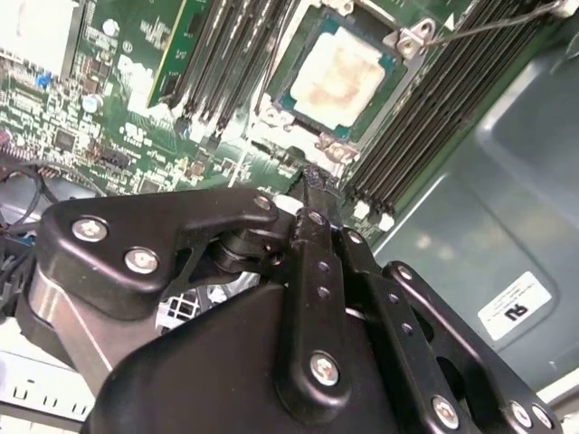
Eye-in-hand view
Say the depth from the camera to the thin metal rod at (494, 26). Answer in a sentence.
As far as I can tell, the thin metal rod at (494, 26) is 19.0 centimeters from the camera.
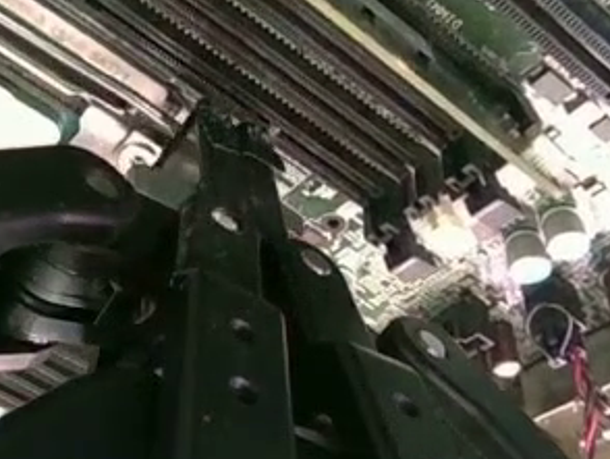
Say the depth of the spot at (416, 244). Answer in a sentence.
As far as I can tell, the spot at (416, 244) is 16.3 centimeters from the camera.
